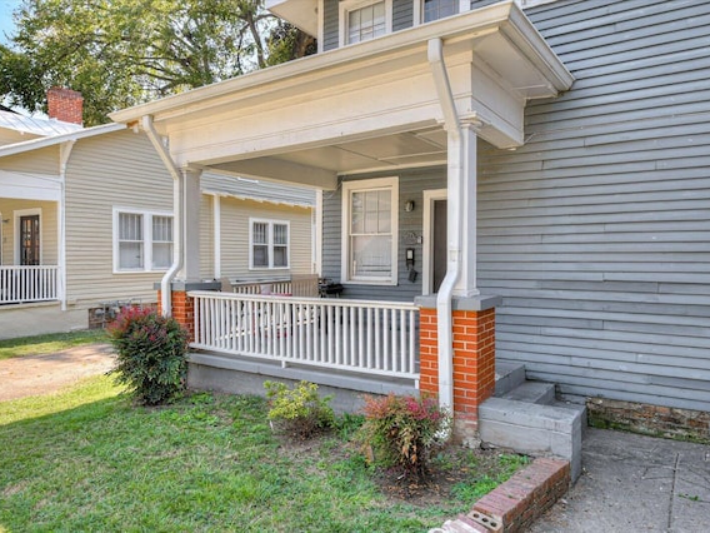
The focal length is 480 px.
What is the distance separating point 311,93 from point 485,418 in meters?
3.51

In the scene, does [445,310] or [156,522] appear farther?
[445,310]

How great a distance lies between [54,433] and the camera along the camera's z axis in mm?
4773

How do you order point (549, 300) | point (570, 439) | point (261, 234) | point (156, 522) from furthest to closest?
1. point (261, 234)
2. point (549, 300)
3. point (570, 439)
4. point (156, 522)

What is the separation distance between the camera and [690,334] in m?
4.65

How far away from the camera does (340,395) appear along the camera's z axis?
4851 millimetres

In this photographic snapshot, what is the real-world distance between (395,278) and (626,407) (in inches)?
135

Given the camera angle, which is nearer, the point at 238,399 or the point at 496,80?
the point at 496,80

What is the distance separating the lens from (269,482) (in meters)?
3.59

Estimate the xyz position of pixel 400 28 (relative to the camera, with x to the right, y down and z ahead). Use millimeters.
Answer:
(627, -3275, 6605)

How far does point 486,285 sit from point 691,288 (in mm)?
2029

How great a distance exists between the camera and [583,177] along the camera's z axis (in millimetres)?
5169

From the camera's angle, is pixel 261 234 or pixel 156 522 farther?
pixel 261 234

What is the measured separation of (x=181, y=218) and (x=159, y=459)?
122 inches

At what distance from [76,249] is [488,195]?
32.2 ft

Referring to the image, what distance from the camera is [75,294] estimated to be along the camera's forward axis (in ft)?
36.9

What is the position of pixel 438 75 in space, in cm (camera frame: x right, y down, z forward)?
(66, -151, 382)

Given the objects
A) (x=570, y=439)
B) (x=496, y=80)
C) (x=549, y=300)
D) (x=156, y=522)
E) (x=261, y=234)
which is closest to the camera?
(x=156, y=522)

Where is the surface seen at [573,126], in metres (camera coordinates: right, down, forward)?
(2.36, -1.51, 5.21)

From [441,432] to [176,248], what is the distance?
421 centimetres

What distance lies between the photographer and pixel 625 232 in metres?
4.94

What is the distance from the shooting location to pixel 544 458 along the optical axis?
370 cm

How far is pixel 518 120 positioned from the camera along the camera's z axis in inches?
205
